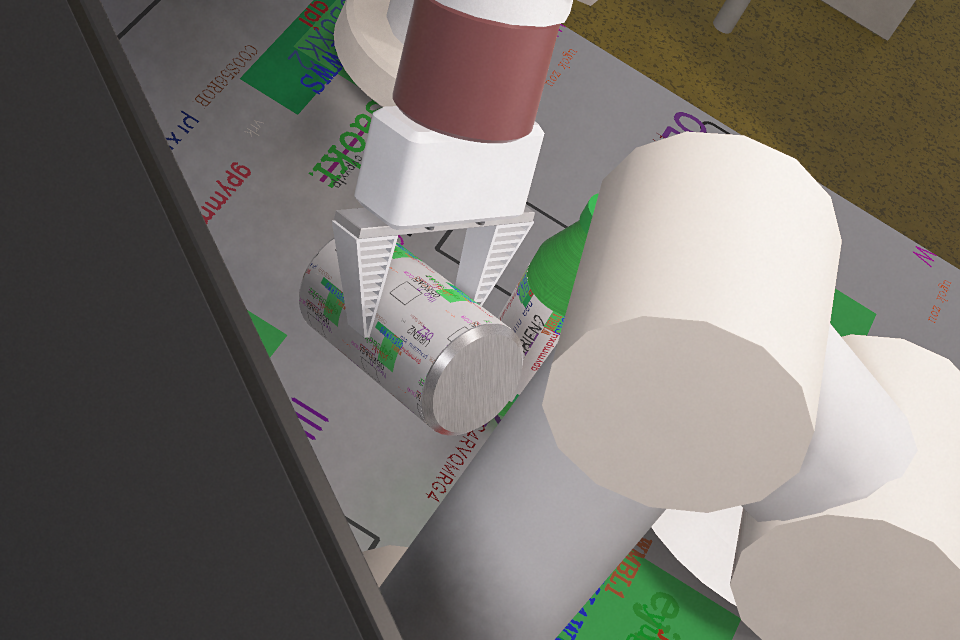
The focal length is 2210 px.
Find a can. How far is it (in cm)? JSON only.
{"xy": [420, 341], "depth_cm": 112.7}
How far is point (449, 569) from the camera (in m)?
0.941
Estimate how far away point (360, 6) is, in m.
1.544
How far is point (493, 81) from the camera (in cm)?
108.2
